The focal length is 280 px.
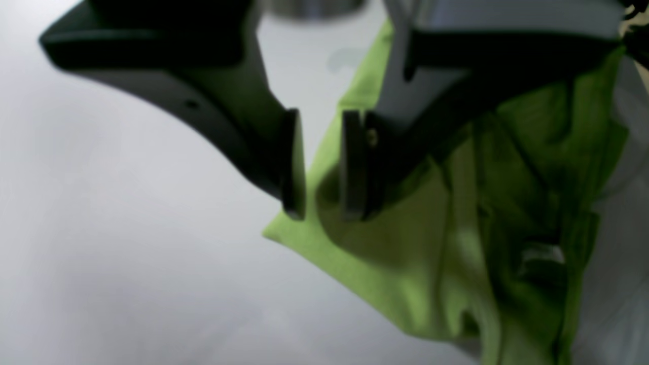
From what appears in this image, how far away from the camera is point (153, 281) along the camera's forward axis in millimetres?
200

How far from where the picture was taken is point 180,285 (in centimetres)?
19.9

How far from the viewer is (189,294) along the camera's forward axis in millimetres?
199

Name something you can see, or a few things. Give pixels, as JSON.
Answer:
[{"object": "small pale label", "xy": [542, 252]}]

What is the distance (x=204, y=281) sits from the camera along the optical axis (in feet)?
0.650

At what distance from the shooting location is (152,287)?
20.0cm

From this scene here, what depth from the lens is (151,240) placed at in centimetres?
20.1
